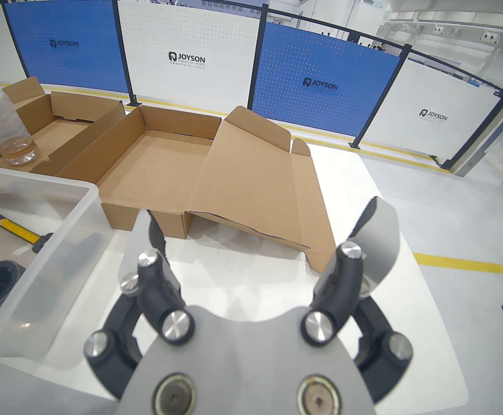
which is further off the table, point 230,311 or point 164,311 It's point 164,311.
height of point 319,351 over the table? Its height is 21.9 cm.
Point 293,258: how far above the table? Its height is 0.0 cm.
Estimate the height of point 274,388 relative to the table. It's 21.8 cm up.
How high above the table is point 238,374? It's 21.6 cm up.
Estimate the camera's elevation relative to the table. The camera is at 28.4 cm.
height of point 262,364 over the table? It's 21.7 cm up.
